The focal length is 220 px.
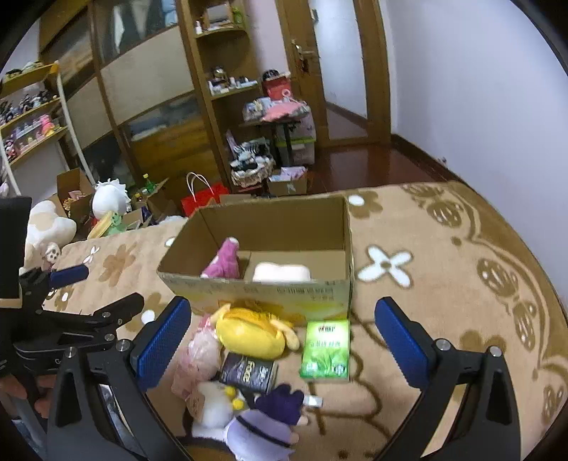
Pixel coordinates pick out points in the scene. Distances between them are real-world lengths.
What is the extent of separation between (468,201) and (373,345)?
0.443m

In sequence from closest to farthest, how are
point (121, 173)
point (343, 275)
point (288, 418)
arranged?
point (288, 418) → point (343, 275) → point (121, 173)

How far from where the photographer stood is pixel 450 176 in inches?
46.53

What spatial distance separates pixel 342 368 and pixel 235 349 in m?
0.130

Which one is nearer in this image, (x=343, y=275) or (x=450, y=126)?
(x=343, y=275)

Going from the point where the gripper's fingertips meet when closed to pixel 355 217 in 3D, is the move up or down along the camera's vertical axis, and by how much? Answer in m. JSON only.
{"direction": "up", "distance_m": 0.072}

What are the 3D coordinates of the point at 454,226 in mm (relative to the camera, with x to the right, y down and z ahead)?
(341, -17, 339)

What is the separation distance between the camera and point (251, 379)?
21.5cm

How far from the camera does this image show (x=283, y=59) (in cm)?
134.5

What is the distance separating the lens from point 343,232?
0.325 meters

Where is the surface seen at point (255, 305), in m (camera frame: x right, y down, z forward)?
(-0.032, 0.079, 0.239)

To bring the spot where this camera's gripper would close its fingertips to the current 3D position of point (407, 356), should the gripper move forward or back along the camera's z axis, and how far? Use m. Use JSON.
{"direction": "back", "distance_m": 0.061}

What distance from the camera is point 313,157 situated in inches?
62.98

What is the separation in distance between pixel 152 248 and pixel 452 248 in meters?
0.645

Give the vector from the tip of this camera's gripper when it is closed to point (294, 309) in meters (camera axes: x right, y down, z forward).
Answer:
(0.012, 0.049, 0.112)

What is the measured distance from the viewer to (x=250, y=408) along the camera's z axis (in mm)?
204

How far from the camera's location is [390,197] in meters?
0.444

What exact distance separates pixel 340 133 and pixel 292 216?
73.92 inches

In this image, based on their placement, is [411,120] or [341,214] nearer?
[341,214]

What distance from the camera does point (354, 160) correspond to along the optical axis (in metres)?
1.681

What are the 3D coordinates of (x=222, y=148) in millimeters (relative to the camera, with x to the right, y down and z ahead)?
(-388, -555, 1275)

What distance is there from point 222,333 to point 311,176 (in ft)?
4.376

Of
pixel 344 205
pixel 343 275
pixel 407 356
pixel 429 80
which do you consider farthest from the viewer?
pixel 429 80

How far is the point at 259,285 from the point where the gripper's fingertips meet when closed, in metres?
0.090

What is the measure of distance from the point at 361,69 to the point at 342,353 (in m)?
2.124

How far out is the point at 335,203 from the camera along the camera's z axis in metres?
0.300

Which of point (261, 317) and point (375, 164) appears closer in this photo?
point (261, 317)
